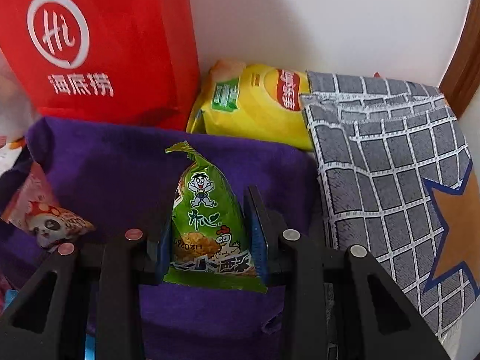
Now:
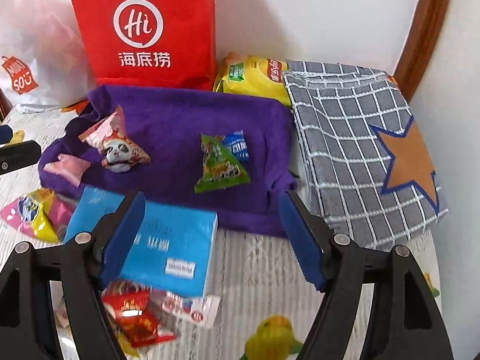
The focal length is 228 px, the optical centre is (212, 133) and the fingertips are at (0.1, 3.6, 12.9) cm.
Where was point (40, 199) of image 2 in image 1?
out of view
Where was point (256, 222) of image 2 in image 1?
out of view
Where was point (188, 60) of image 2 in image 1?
[137, 85]
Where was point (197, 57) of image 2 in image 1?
[150, 79]
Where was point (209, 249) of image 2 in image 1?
out of view
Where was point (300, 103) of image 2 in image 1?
[333, 164]
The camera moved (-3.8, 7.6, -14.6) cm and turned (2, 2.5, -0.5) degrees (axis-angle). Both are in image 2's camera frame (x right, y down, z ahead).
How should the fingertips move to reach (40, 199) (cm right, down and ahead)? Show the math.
In image 1: out of view, so can't triangulate
Depth ≈ 21.2 cm
Right of the camera ≈ -21.2 cm
Down from the camera ≈ 8.1 cm
Offset = (right, down, depth) - fingertips = (-21.2, 8.1, 21.2) - (0.1, 3.6, 12.9) = (-21.3, 4.5, 8.3) cm
Between the fingers? no
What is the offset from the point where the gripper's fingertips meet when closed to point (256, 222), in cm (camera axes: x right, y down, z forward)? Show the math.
In image 1: out of view, so can't triangulate
Depth ≈ 23.1 cm
Right of the camera ≈ 4.7 cm
Down from the camera ≈ 9.6 cm
Offset = (right, down, depth) - fingertips = (4.7, 9.6, 23.1) - (0.1, 3.6, 12.9) = (4.6, 6.0, 10.2) cm
Between the fingers? no
